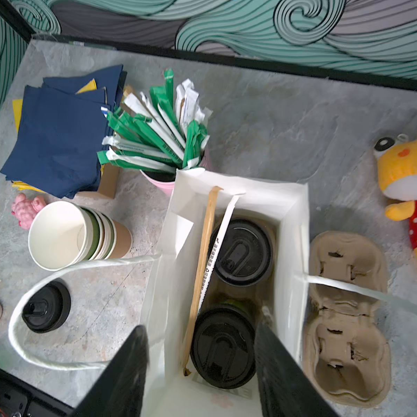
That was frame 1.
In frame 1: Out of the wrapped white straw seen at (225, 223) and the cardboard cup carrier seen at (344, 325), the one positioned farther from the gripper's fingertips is the cardboard cup carrier.
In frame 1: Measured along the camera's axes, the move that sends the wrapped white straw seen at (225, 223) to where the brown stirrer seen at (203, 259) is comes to 23 millimetres to the left, 36 millimetres down and 5 millimetres forward.
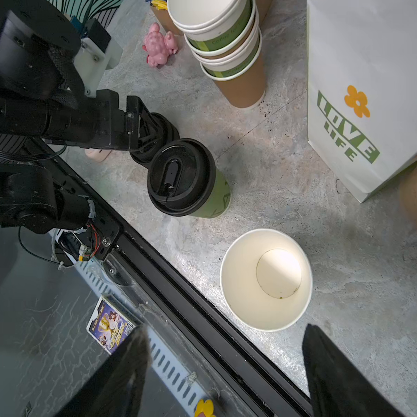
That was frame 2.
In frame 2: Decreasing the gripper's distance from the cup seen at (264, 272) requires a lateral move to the right.
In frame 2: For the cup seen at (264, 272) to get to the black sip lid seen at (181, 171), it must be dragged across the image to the left.
